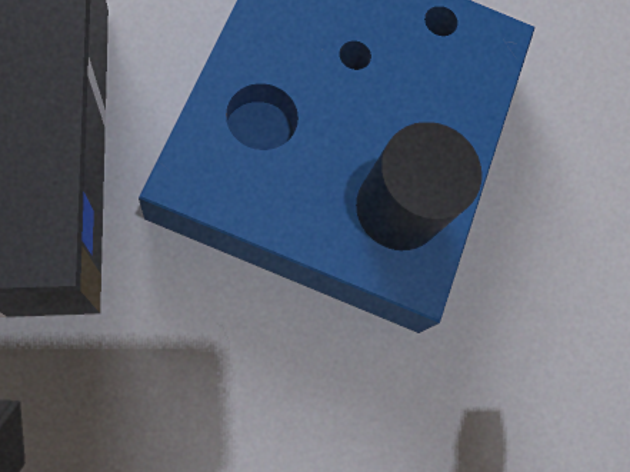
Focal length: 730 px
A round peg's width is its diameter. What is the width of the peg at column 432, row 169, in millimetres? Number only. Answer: 20
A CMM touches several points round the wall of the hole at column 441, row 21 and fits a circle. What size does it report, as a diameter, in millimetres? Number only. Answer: 8
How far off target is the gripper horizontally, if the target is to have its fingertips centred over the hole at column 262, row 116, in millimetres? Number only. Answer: 71
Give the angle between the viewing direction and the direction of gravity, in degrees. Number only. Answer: 17
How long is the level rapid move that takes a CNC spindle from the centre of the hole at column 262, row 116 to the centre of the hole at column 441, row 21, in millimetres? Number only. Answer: 52
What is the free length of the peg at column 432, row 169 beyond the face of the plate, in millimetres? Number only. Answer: 25
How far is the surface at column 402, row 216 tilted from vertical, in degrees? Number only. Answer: 1
